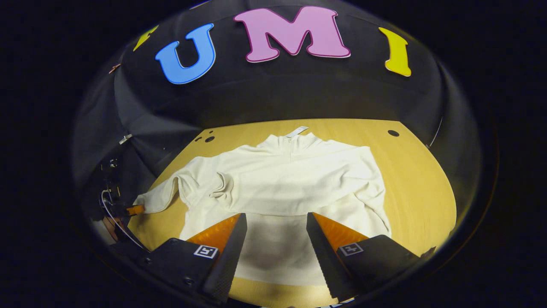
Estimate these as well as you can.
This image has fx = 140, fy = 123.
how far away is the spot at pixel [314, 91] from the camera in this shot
around 0.466 m
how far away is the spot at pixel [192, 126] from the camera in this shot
around 0.696 m
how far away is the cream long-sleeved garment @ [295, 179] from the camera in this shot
around 0.331 m
